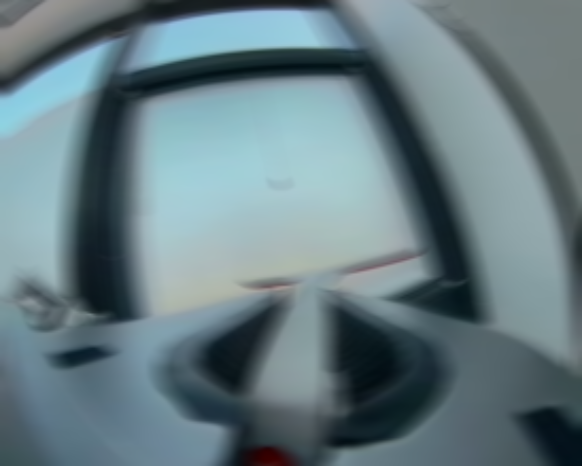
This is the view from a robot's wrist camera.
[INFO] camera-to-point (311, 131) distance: 574 mm
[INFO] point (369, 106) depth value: 566 mm
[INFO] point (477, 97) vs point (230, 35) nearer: point (477, 97)
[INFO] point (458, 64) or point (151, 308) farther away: point (151, 308)
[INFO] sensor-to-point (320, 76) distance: 602 mm
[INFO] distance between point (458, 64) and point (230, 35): 924 mm
